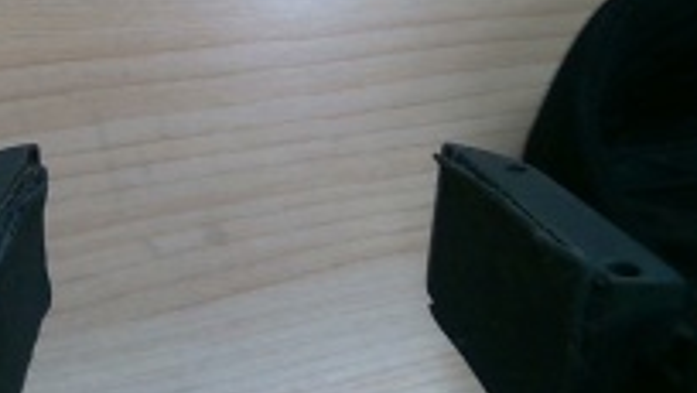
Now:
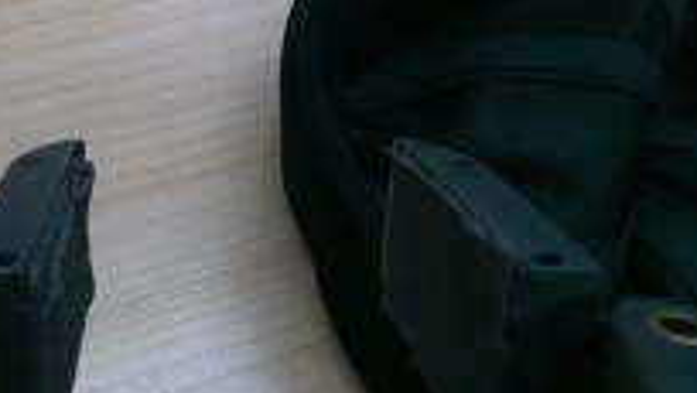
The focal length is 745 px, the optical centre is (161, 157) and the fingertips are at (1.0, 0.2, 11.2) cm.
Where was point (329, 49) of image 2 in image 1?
[588, 130]
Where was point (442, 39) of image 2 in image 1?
[688, 130]
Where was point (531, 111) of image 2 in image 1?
out of view
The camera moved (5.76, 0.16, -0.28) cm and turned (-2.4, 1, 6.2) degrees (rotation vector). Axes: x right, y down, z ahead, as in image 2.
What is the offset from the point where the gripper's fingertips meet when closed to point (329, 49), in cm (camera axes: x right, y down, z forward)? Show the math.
Same point in image 1: (588, 130)
Lens distortion: small
Without the rotation = (588, 130) rotated by (2.4, -1, -6.2) degrees = (565, 54)
Disparity in x = 565 − 329 = 236 px
Pixels from centre = 565 − 161 = 404 px
Depth = (focal length × move right − pixels from centre × move ahead) ÷ disparity = (745 × 5.76 − 404 × (-0.28)) ÷ 236 = (4291.2 − (-113.12)) ÷ 236 = 4404.32 ÷ 236 = 18.7 cm
Right of the camera = (x − centre x) × depth ÷ focal length = (329 − 161) × 18.7 ÷ 745 = 4.2 cm
Down from the camera = (y − centre y) × depth ÷ focal length = (49 − 157) × 18.7 ÷ 745 = -2.7 cm
From the fingertips = (right, down, depth) − fingertips = (4.2, -2.7, 18.7) − (1.0, 0.2, 11.2) = (3.2, -2.9, 7.5) cm
If I closed now, would that point be between the fingertips? no
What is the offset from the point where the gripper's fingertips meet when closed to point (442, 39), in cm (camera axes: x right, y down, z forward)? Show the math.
Same point in image 1: (688, 130)
Lens distortion: small
Without the rotation = (688, 130) rotated by (2.4, -1, -6.2) degrees = (663, 44)
Disparity in x = 663 − 442 = 221 px
Pixels from centre = 663 − 161 = 502 px
Depth = (focal length × move right − pixels from centre × move ahead) ÷ disparity = (745 × 5.76 − 502 × (-0.28)) ÷ 221 = (4291.2 − (-140.56)) ÷ 221 = 4431.76 ÷ 221 = 20.1 cm
Right of the camera = (x − centre x) × depth ÷ focal length = (442 − 161) × 20.1 ÷ 745 = 7.6 cm
Down from the camera = (y − centre y) × depth ÷ focal length = (39 − 157) × 20.1 ÷ 745 = -3.2 cm
From the fingertips = (right, down, depth) − fingertips = (7.6, -3.2, 20.1) − (1.0, 0.2, 11.2) = (6.6, -3.4, 8.9) cm
If I closed now, would that point be between the fingertips? no
